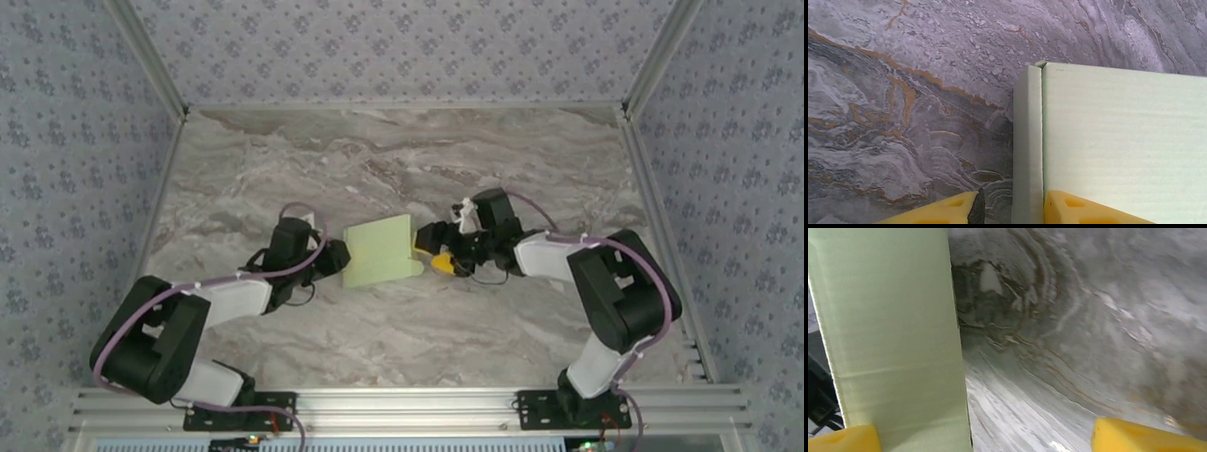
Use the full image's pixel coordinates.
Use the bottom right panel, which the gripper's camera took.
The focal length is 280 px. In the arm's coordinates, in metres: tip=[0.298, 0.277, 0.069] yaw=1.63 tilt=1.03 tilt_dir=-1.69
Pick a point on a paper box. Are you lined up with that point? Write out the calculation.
Paper box: pixel (886, 341)
Spot straight below the gripper: (1089, 388)
Offset right in the picture ~ -0.017 m
Offset up in the picture ~ 0.032 m
Picture right, in the arm's axes = (cos(yaw), sin(yaw)) = (cos(1.63), sin(1.63)) = (-0.059, 0.998)
Picture up, in the arm's axes = (-sin(yaw), cos(yaw)) = (-0.998, -0.059)
Move = offset right * picture right + offset up * picture up = -0.017 * (-0.059, 0.998) + 0.032 * (-0.998, -0.059) = (-0.031, -0.019) m
New position = tip + move = (0.298, 0.277) + (-0.031, -0.019) = (0.267, 0.258) m
Length of the move = sqrt((-0.031)**2 + (-0.019)**2) = 0.036 m
Lined up (within 0.02 m)? 0.036 >= 0.02, so no
